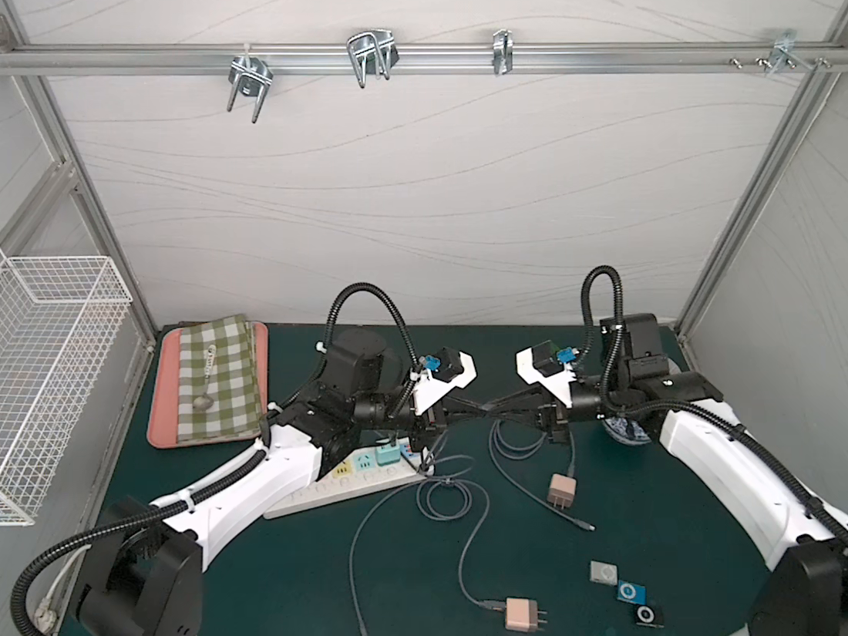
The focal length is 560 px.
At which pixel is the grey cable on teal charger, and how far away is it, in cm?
(353, 597), 87.4 cm
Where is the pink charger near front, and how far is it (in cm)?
(522, 614), 82.8 cm
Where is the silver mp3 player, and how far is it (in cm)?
(600, 572), 89.0 cm
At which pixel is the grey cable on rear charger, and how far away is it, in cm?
(492, 428), 106.0 cm
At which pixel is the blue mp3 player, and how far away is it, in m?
(628, 592), 0.864 m
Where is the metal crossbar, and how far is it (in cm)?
(14, 59), 79.0 cm
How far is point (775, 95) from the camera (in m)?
0.90
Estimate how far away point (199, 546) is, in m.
0.46
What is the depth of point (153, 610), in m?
0.45
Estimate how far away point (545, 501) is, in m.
0.97
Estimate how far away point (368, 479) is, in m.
0.97
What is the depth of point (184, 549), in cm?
44.7
